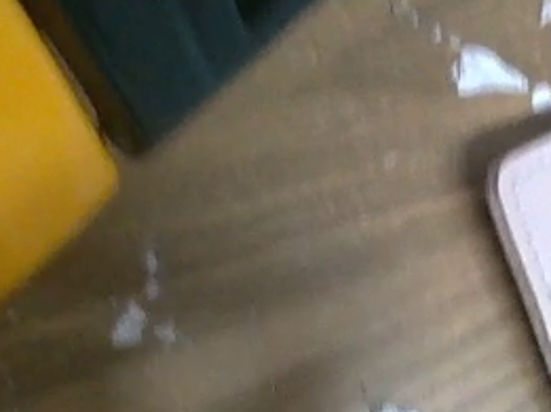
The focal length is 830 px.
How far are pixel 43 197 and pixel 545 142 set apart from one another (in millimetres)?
82

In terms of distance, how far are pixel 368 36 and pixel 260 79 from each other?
0.060 feet

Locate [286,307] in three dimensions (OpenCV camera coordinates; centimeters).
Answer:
(0.2, 1.4, 12.0)

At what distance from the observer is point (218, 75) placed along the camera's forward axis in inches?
3.26

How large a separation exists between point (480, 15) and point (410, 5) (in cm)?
1.3

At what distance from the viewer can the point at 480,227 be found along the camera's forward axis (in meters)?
0.13

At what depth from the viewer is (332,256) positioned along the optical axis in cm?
12.2

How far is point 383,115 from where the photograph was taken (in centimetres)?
12.5

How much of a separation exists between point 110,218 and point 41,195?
0.117ft

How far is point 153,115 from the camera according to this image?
7.9cm

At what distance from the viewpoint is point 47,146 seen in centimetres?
7.5

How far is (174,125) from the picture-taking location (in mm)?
82

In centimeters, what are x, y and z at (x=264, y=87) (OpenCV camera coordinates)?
(-0.1, -1.7, 12.0)

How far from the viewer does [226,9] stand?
0.260 feet

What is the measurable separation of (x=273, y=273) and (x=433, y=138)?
0.03 metres

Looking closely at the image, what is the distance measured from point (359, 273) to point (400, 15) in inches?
1.58

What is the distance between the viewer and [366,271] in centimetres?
12.3

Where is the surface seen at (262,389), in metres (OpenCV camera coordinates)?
(-0.001, 0.026, 0.118)
